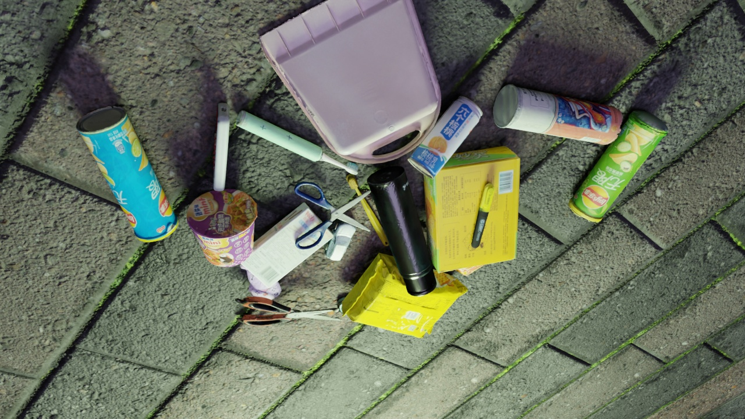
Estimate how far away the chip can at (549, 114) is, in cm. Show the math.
Opposite edges: (493, 103), (620, 128)
Real size parallel to the image plane ~ 21.8 cm
Size in the image = sqrt((620 - 493)**2 + (128 - 103)**2) = 129 px
Focal length ~ 530 px
Distance from the camera = focal length * real size / size in the image = 530 * 21.8 / 129 = 89.6 cm
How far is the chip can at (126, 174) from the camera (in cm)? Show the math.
Opposite edges: (95, 110), (165, 237)
Real size parallel to the image plane ~ 22.1 cm
Size in the image = sqrt((165 - 95)**2 + (237 - 110)**2) = 145 px
Distance from the camera = focal length * real size / size in the image = 530 * 22.1 / 145 = 80.8 cm
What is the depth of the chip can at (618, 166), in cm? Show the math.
Opposite edges: (654, 115), (577, 215)
Real size parallel to the image plane ~ 23.7 cm
Size in the image = sqrt((654 - 577)**2 + (215 - 115)**2) = 126 px
Distance from the camera = focal length * real size / size in the image = 530 * 23.7 / 126 = 99.7 cm
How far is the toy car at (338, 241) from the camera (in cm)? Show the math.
Opposite edges: (348, 223), (331, 260)
Real size parallel to the image plane ~ 7.6 cm
Size in the image = sqrt((348 - 331)**2 + (260 - 223)**2) = 41 px
Distance from the camera = focal length * real size / size in the image = 530 * 7.6 / 41 = 98.2 cm
